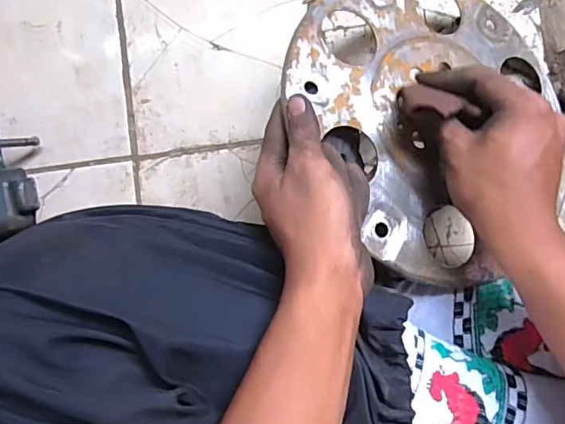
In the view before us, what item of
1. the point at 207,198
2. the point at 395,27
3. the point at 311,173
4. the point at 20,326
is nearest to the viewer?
the point at 20,326

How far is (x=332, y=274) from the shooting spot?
316 millimetres

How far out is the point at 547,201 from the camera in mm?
337

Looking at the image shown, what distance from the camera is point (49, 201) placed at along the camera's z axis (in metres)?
0.532

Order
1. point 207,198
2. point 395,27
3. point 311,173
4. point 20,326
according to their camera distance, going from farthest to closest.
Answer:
point 207,198 → point 395,27 → point 311,173 → point 20,326

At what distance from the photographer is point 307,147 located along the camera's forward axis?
344 millimetres

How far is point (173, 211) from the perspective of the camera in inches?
14.90

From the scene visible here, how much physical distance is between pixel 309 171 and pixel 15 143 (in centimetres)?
30.6

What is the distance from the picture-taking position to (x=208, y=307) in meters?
0.322

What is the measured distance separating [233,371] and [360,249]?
0.344 feet

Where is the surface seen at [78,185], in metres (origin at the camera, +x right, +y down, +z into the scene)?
(-0.197, -0.026, 0.533)

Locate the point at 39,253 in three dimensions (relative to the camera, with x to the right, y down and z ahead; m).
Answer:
(-0.139, 0.023, 0.319)

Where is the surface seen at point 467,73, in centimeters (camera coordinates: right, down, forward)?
(12.9, -9.7, 36.4)

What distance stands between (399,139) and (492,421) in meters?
0.208

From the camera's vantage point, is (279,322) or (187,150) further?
(187,150)

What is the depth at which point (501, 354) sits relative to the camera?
401mm

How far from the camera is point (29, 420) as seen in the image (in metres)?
0.287

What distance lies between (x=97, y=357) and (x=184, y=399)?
0.175ft

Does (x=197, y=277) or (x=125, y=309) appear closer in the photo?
(x=125, y=309)

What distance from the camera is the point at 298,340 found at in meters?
0.306

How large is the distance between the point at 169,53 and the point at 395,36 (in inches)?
8.89

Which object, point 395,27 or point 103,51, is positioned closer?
point 395,27

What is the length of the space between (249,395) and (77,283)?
0.111 metres
